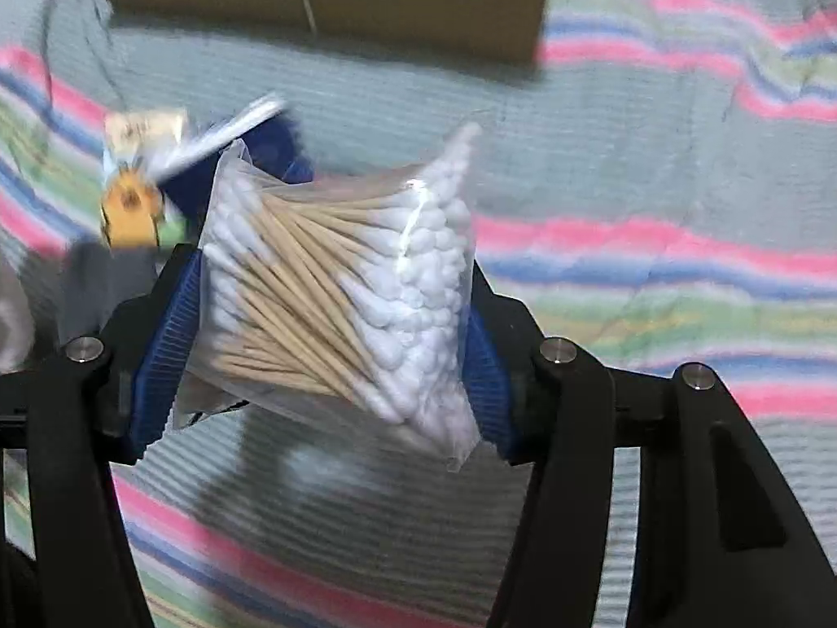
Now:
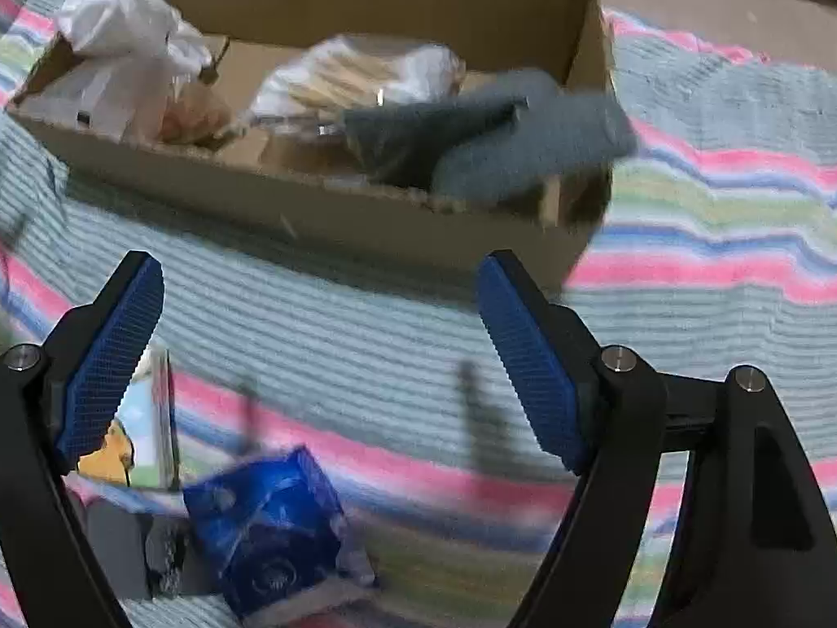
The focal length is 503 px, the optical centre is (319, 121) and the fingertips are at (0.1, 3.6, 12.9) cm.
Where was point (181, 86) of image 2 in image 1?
out of view
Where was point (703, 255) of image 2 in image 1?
[658, 50]
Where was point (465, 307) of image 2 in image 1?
[453, 73]
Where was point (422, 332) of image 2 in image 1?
[417, 94]
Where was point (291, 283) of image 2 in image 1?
[308, 61]
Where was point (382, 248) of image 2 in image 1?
[385, 21]
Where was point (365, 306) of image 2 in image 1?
[372, 74]
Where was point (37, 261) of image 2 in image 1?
[81, 75]
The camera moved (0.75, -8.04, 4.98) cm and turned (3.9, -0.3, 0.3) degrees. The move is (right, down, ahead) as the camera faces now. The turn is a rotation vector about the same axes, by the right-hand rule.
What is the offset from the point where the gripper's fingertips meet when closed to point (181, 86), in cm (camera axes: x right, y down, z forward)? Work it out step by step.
Match in image 1: out of view, so can't triangulate
Depth ≈ 23.0 cm
Right of the camera = (x - centre x) * depth / focal length = (181 - 319) * 23.0 / 503 = -6.3 cm
Down from the camera = (y - centre y) * depth / focal length = (86 - 121) * 23.0 / 503 = -1.6 cm
From the fingertips = (right, down, depth) - fingertips = (-6.3, -1.6, 23.0) - (0.1, 3.6, 12.9) = (-6.4, -5.2, 10.1) cm
Between the fingers? no
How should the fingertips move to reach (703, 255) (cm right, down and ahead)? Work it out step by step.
Match in image 1: (658, 50)
Lens distortion: too large to triangulate
Depth ≈ 16.3 cm
Right of the camera ≈ 16.5 cm
Down from the camera ≈ 5.7 cm
From the fingertips = (right, down, depth) - fingertips = (16.5, 5.7, 16.3) - (0.1, 3.6, 12.9) = (16.4, 2.1, 3.4) cm
Between the fingers? no
